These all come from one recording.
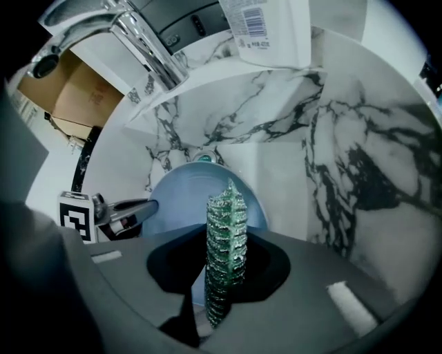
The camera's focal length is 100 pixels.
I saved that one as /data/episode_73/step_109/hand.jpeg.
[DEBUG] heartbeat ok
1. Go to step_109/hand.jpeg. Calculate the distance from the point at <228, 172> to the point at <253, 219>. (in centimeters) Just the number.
8.0
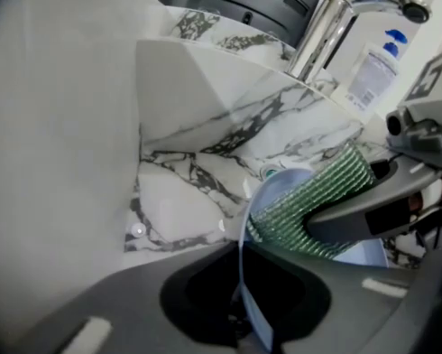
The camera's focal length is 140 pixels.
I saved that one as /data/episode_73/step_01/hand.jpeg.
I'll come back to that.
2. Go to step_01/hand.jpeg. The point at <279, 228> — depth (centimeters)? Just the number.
10.7
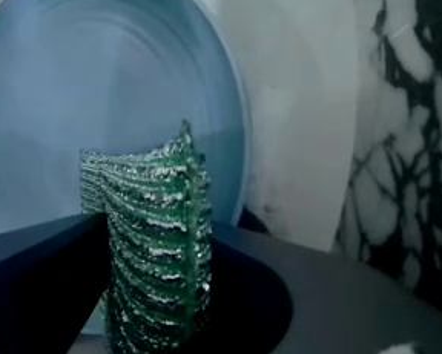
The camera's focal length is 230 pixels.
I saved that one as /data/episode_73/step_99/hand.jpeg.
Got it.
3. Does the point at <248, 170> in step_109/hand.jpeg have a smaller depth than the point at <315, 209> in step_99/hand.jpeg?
no
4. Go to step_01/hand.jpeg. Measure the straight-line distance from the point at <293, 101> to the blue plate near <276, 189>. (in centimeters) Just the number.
11.4
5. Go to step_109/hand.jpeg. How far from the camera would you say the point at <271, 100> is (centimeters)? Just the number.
10.1
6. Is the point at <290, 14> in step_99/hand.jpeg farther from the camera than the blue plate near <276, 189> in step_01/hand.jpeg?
no
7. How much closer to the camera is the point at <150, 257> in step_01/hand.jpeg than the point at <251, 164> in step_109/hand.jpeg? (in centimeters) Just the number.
8.2
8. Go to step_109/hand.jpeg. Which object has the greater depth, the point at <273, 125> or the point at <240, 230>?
point at <273, 125>
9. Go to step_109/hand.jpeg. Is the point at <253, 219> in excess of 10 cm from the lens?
yes
